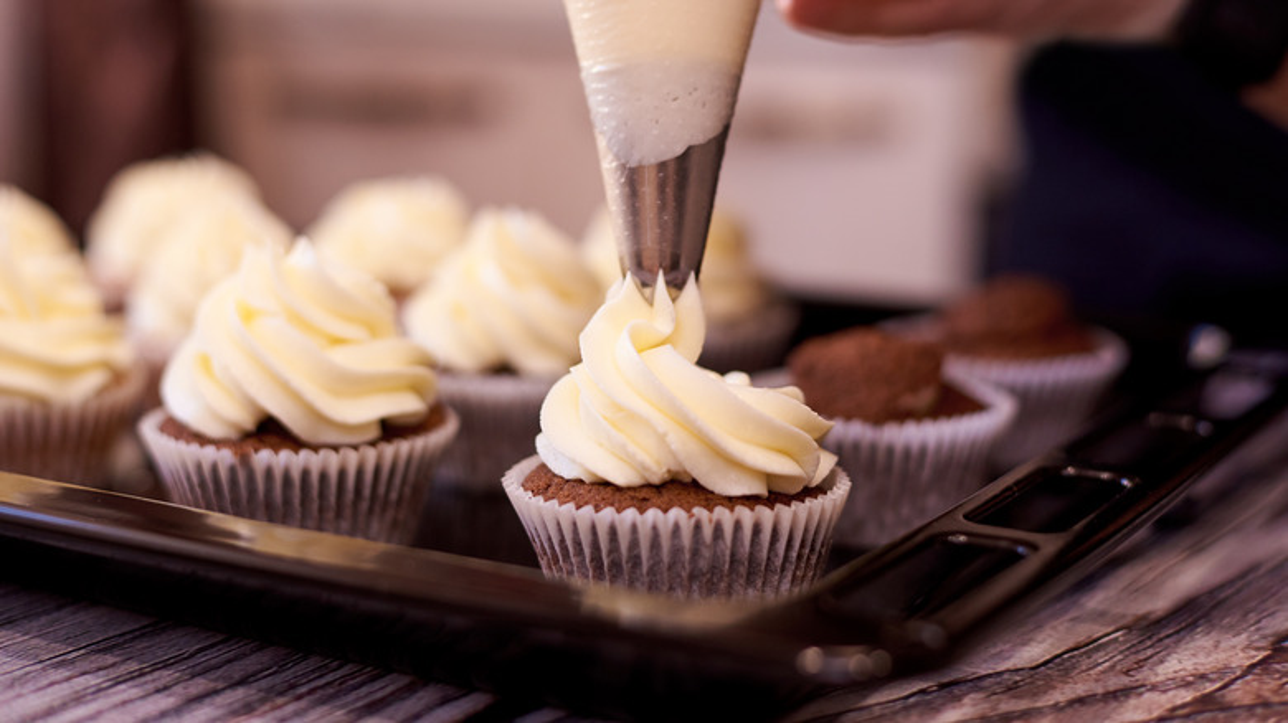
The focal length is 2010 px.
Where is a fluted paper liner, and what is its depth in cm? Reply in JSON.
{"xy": [684, 542], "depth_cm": 39.6}
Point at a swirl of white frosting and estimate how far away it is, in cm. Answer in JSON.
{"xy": [672, 410], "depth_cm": 40.1}
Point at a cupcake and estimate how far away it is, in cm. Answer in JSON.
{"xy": [674, 466], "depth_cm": 40.2}
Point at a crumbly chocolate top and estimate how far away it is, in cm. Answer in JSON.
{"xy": [646, 494], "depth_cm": 40.0}
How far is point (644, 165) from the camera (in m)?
0.401
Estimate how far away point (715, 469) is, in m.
0.401
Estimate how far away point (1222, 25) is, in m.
0.532
